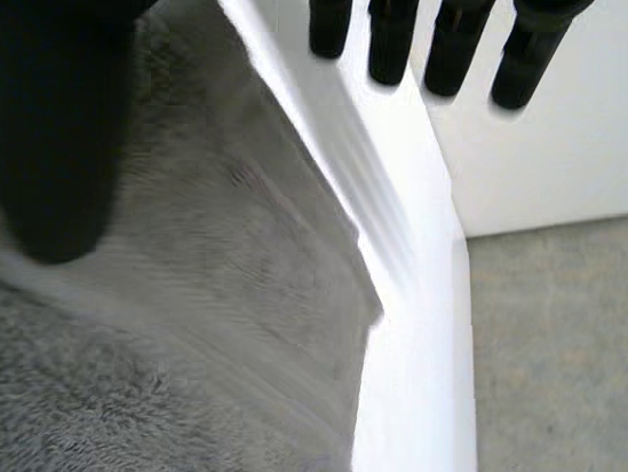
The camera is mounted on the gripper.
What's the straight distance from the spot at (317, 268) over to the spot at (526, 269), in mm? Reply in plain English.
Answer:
The estimated distance from the spot at (526, 269) to the spot at (317, 268) is 658 millimeters.
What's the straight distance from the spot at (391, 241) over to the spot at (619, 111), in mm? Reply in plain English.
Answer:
The estimated distance from the spot at (619, 111) to the spot at (391, 241) is 460 millimeters.
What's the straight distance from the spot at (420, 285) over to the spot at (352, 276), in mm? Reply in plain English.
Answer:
The estimated distance from the spot at (352, 276) to the spot at (420, 285) is 196 millimeters.
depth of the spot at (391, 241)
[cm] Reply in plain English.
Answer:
The distance between the lens and the spot at (391, 241) is 41.2 centimeters.
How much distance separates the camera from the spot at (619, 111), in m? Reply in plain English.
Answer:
The camera is separated from the spot at (619, 111) by 0.632 meters.
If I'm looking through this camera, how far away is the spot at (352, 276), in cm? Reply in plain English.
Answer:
Along the camera's viewing axis, the spot at (352, 276) is 31.5 centimeters out.
